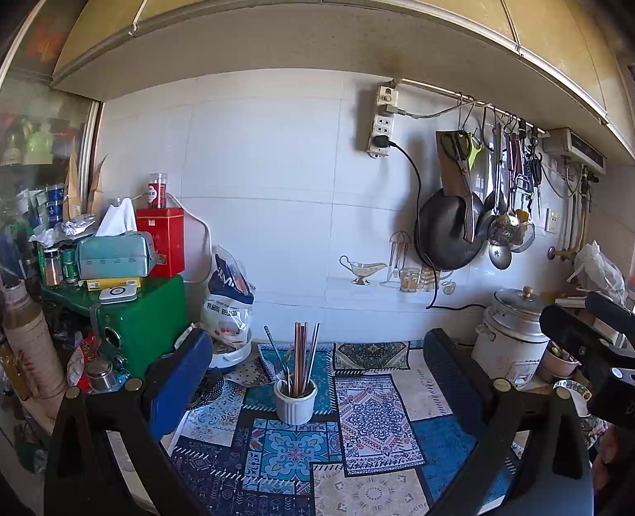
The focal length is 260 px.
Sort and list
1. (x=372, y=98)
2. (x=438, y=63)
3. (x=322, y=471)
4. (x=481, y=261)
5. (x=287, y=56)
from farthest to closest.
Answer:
1. (x=481, y=261)
2. (x=372, y=98)
3. (x=287, y=56)
4. (x=438, y=63)
5. (x=322, y=471)

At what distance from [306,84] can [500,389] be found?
738 millimetres

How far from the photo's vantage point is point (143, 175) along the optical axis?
2.088ft

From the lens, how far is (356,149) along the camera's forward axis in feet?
2.04

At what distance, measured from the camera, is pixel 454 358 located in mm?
85

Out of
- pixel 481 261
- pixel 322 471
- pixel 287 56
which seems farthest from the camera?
pixel 481 261

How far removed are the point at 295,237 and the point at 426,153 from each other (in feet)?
1.42

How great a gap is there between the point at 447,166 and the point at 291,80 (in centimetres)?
47.9

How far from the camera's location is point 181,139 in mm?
614

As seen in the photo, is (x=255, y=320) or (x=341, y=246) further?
(x=255, y=320)

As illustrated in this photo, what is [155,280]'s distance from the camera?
1.910 feet

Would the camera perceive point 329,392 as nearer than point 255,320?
Yes

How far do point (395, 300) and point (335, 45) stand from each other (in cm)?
70.2

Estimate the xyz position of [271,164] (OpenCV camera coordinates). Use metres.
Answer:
(-0.121, -0.248, 0.635)

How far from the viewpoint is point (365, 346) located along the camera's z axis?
738 mm

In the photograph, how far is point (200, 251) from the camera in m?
0.69

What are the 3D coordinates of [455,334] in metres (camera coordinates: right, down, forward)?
(0.470, 0.259, 0.745)

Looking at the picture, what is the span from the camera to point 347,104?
1.941 feet

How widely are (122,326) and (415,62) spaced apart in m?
0.88

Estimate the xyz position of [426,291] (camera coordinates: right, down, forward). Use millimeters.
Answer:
(328, 100, 713)

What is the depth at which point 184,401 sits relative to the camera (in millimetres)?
80

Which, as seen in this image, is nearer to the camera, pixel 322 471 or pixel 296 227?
pixel 322 471

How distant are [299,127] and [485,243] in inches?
25.74
